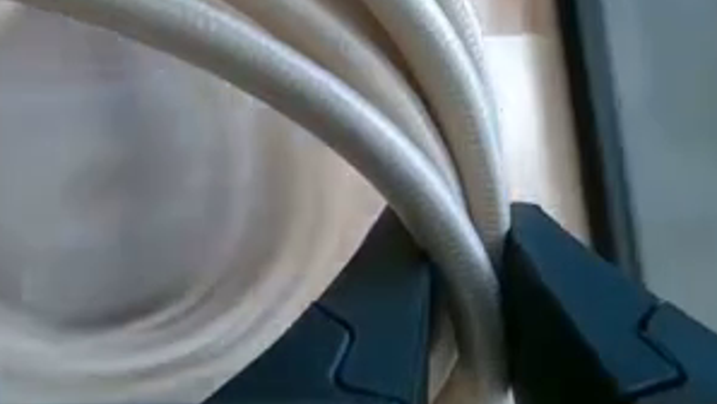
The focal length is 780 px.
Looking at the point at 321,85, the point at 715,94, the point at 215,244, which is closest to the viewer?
the point at 321,85

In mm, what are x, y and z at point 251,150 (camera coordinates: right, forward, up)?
(-39, 290, 19)

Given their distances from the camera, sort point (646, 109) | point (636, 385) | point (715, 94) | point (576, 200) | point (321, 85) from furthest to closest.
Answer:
1. point (715, 94)
2. point (646, 109)
3. point (576, 200)
4. point (321, 85)
5. point (636, 385)

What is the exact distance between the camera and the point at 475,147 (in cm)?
9.6

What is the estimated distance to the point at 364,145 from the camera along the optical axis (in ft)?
0.286

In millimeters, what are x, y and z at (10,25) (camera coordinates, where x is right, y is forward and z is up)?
(-106, 241, 54)

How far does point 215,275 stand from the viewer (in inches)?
11.10

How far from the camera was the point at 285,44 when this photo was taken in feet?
0.280

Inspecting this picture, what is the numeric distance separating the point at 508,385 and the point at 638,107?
1.942 meters

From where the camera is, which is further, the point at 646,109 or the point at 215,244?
the point at 646,109

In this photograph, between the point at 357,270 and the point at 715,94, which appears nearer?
the point at 357,270

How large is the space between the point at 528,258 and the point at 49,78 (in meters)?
0.204

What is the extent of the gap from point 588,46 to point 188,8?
35.1 cm

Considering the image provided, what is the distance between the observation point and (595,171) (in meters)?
0.412

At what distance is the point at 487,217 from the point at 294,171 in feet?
0.655

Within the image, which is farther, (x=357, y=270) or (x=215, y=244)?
(x=215, y=244)

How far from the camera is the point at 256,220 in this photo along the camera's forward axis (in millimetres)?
289

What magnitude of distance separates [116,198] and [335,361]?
8.46 inches

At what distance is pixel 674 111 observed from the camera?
199.7 cm

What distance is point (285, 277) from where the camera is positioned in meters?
0.281

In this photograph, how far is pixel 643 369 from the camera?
0.066 meters

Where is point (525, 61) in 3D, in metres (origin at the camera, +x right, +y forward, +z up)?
(0.085, 0.389, 0.071)

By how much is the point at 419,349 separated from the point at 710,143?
88.50 inches
